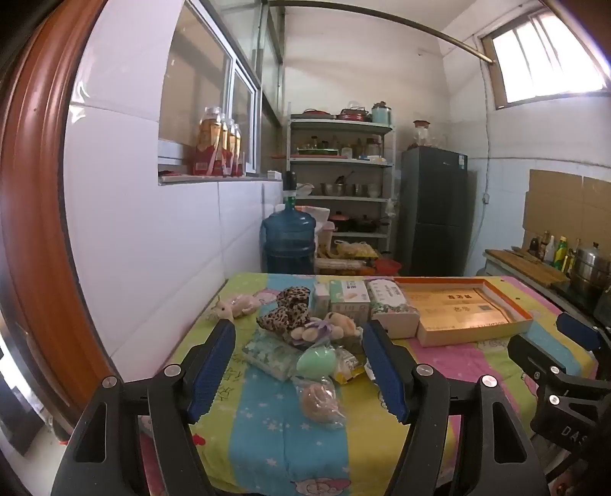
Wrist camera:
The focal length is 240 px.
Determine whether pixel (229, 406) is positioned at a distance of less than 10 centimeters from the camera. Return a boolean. False
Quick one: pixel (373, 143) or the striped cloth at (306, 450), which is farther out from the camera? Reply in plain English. As for the striped cloth at (306, 450) and pixel (373, 143), the farther away is pixel (373, 143).
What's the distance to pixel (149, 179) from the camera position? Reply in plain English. The z-distance from the camera to pixel (149, 179) is 28.2 centimeters.
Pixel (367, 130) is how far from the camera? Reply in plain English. Relative to the camera, pixel (367, 130) sits at a depth of 205.3 centimeters.
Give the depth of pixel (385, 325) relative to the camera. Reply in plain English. Measured from the camera, pixel (385, 325) is 35.9 centimeters away.
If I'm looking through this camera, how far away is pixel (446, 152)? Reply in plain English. The estimated depth of pixel (446, 152) from the camera is 168.4 centimeters.
